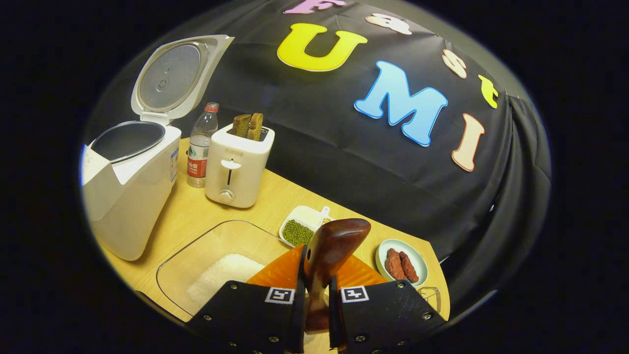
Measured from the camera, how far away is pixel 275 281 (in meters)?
0.077

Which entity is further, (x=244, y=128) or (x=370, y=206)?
(x=370, y=206)

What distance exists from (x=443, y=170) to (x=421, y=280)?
503 millimetres

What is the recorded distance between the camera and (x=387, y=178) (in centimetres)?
55.9

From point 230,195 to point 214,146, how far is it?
114 millimetres

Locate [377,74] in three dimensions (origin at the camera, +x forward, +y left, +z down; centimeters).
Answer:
(42.3, -22.5, -43.6)

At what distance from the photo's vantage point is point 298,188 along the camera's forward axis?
509 millimetres

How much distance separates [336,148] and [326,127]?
0.297 ft

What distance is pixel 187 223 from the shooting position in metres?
0.216

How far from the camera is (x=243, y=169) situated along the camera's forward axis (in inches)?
10.46

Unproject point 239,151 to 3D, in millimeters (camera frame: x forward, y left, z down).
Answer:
(245, 131, -56)

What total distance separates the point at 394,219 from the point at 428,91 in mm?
640

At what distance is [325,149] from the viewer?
544 mm

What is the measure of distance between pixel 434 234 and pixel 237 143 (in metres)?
0.897

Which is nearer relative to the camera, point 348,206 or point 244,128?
point 244,128

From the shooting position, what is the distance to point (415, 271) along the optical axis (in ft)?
1.023

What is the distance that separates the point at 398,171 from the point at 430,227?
15.29 inches

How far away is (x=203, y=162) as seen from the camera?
283 mm

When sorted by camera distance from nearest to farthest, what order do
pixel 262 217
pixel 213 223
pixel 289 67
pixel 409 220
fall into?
pixel 213 223, pixel 262 217, pixel 289 67, pixel 409 220

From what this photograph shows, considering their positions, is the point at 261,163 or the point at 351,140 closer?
the point at 261,163

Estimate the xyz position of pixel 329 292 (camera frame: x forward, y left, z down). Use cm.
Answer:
(7.0, -0.8, 7.4)

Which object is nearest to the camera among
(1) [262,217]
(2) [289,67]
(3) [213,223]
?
(3) [213,223]

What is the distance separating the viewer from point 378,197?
23.10 inches
